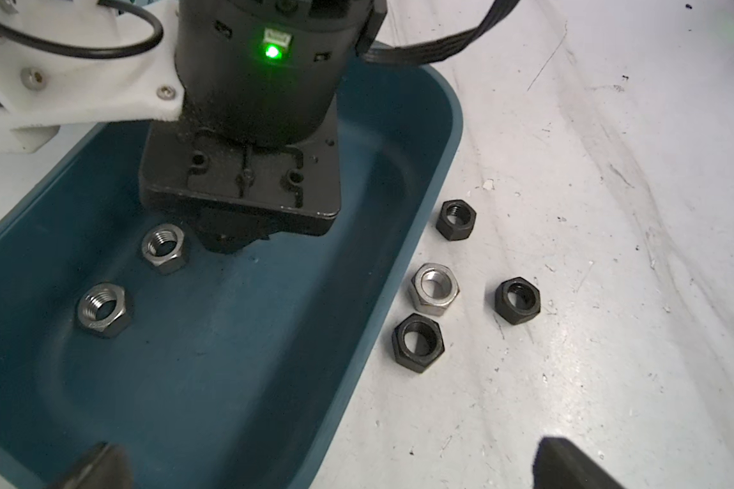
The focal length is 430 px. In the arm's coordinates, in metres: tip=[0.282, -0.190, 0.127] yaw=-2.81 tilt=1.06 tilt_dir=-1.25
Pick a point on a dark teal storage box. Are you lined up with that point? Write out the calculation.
Dark teal storage box: pixel (188, 411)
Going straight down, the gripper lands at: (312, 473)
Error right in the image ≈ -0.058 m
Error up in the image ≈ 0.028 m
Image right, in the arm's axes = (cos(yaw), sin(yaw)) = (cos(-2.81), sin(-2.81)) = (-0.946, -0.326)
Image up, in the arm's axes = (-sin(yaw), cos(yaw)) = (0.326, -0.946)
Move = error right · image right + error up · image up = -0.058 · (-0.946, -0.326) + 0.028 · (0.326, -0.946) = (0.064, -0.008) m
Goal = tip + move = (0.282, -0.190) + (0.064, -0.008) = (0.346, -0.198) m
Distance to move = √(0.064² + (-0.008)²) = 0.064 m
Lined up (within 0.02 m)? 0.064 ≥ 0.02, so no
